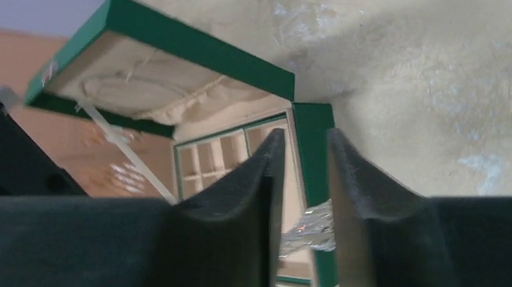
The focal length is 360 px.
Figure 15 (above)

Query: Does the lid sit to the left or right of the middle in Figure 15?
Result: left
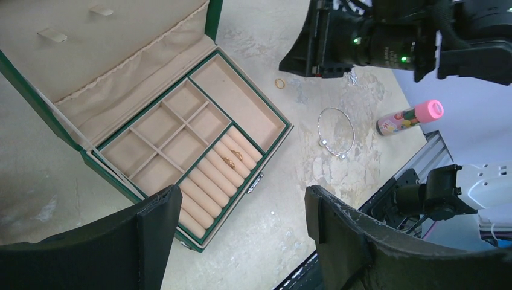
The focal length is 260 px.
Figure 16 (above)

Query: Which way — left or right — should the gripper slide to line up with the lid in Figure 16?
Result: left
